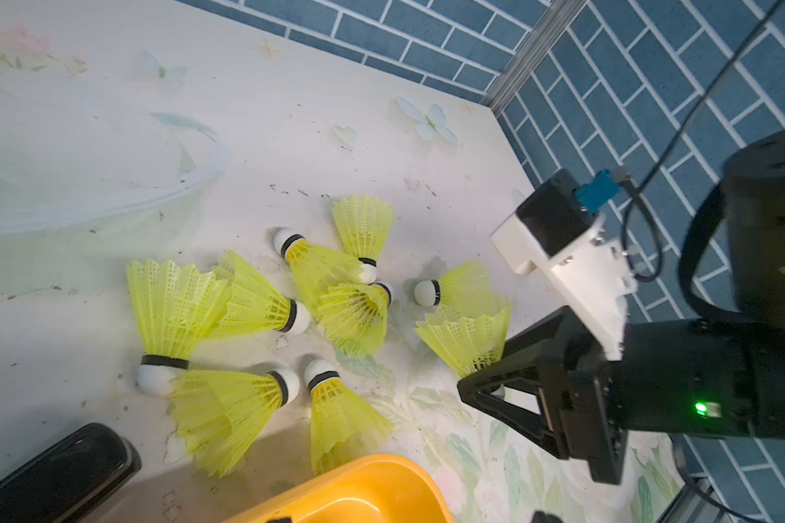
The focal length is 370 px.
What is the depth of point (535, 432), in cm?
22.1
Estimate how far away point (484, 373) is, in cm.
23.9
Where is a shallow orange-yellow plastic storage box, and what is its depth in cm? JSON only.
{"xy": [376, 501], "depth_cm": 28.3}
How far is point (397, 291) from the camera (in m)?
0.40
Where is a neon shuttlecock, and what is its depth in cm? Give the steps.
Position in the image: (225, 404)
Opposite edges: (191, 370), (260, 431)
Apparent size = sqrt((260 - 191)^2 + (431 - 370)^2) = 92 px
Physical size: about 5.4 cm
Distance = focal length * physical size / apparent size = 370 * 5.4 / 92 = 21.7 cm
